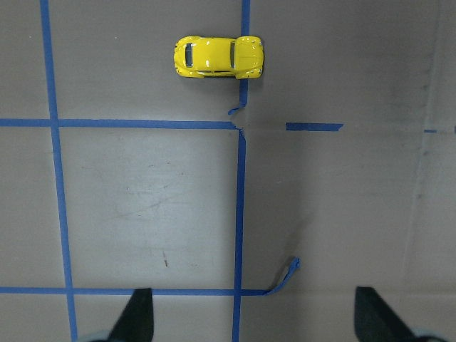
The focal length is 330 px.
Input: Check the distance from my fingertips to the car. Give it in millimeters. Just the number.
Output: 289
